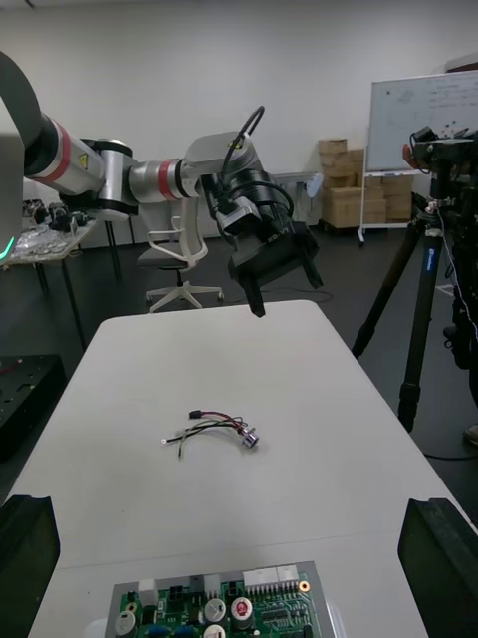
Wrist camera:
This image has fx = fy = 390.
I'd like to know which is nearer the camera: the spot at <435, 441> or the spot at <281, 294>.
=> the spot at <435, 441>
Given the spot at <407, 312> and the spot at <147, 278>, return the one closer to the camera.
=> the spot at <407, 312>
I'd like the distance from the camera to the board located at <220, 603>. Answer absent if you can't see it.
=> 1.1 ft
